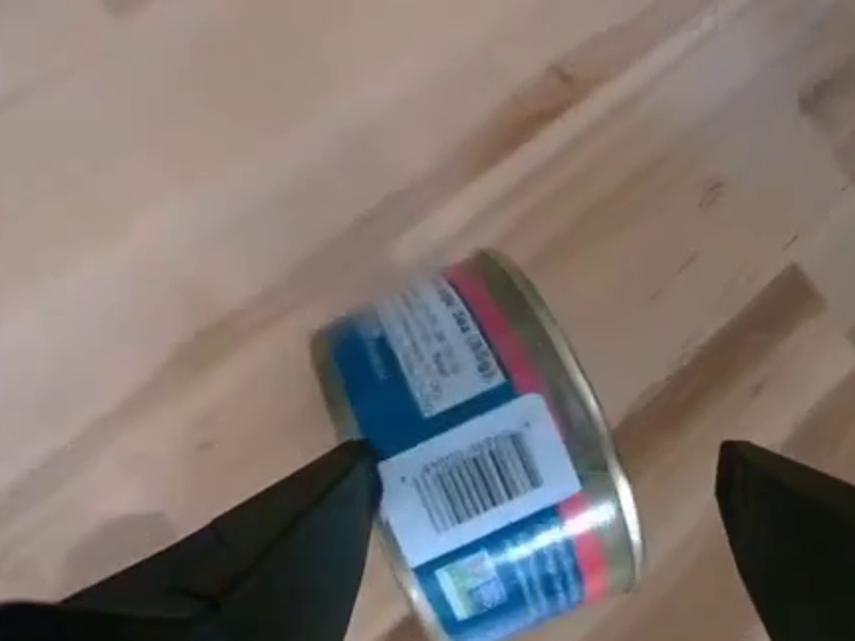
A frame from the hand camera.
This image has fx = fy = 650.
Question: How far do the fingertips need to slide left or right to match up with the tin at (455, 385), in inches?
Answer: left 0.7 in

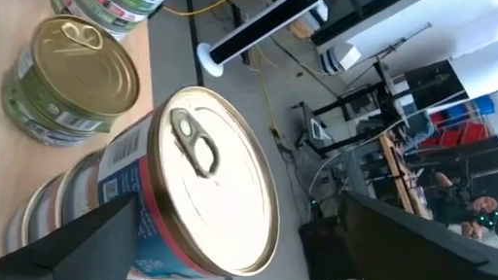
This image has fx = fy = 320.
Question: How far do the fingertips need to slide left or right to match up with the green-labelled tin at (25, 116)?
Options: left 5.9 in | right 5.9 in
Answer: left 5.9 in

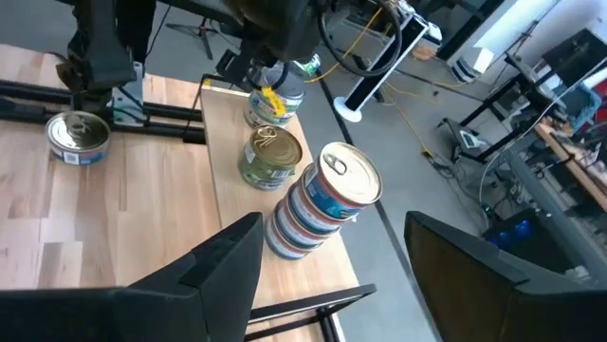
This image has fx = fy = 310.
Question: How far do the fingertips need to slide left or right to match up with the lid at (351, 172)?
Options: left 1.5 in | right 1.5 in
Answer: right 1.5 in

